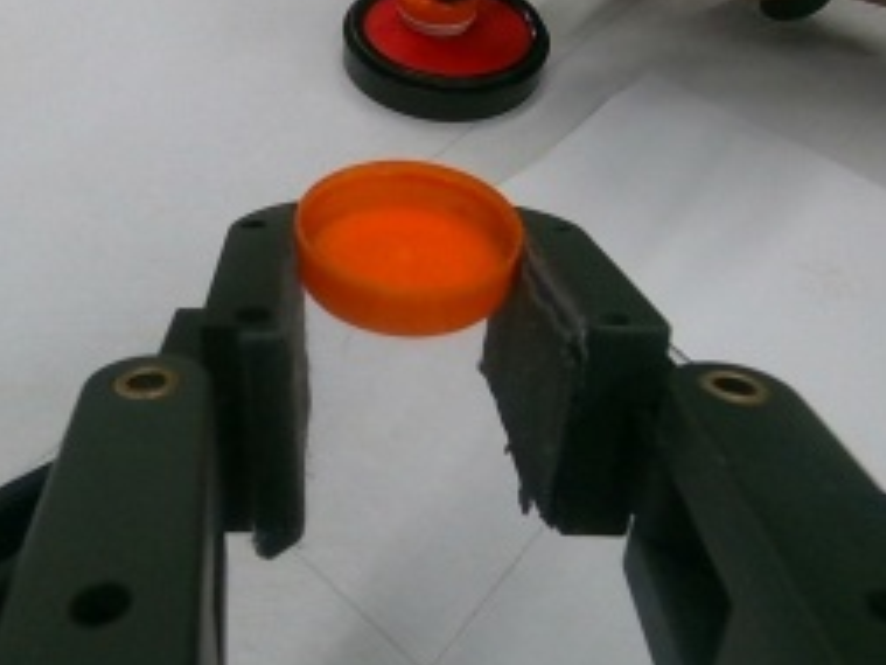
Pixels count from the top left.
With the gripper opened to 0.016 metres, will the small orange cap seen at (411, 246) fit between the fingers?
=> No.
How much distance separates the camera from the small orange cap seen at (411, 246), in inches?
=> I'd estimate 4.4 inches.
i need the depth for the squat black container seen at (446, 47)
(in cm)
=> Roughly 24.8 centimetres.
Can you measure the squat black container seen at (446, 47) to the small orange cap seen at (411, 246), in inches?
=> approx 6.3 inches
